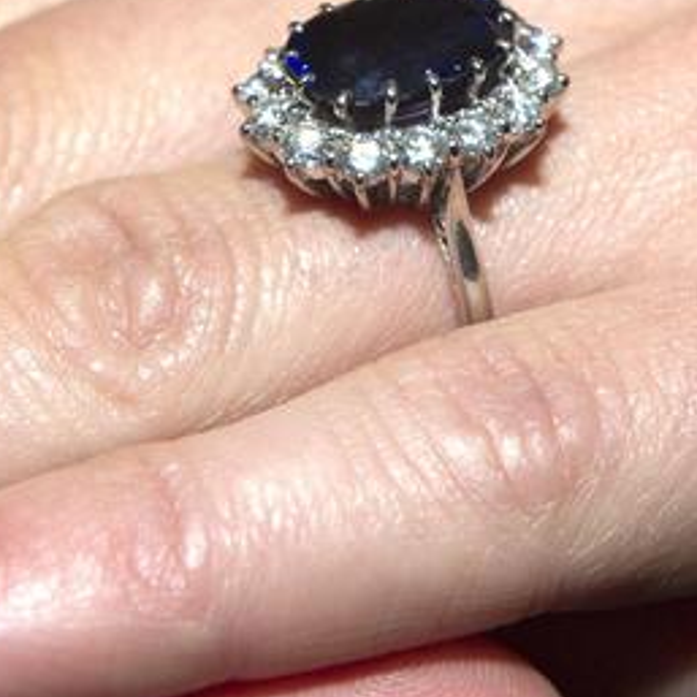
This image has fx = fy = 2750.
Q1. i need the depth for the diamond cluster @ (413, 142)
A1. About 169 mm.

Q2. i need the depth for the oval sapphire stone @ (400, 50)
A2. About 172 mm.

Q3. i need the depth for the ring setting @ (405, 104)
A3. About 170 mm.

